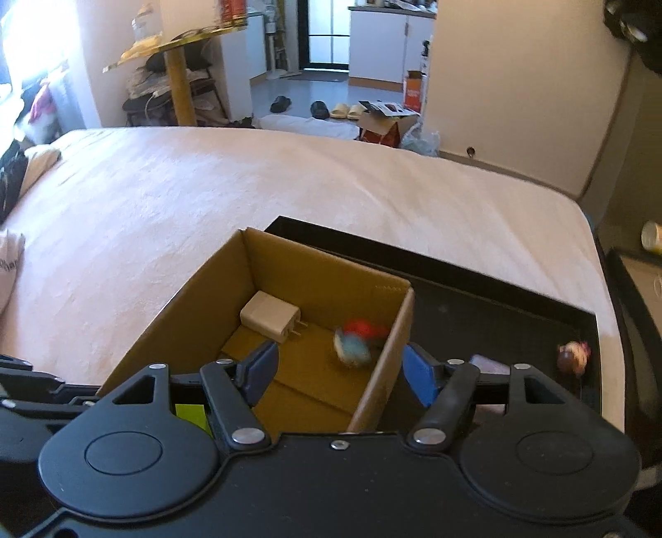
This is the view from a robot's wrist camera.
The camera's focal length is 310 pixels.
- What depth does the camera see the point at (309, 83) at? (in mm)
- 2488 millimetres.
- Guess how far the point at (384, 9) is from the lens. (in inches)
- 70.4 inches.
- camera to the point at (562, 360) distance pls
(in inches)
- 10.1 inches.
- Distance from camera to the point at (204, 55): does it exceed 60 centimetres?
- Yep.
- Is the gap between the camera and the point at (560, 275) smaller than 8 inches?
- Nope.
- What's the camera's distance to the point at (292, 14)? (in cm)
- 233.9 centimetres.
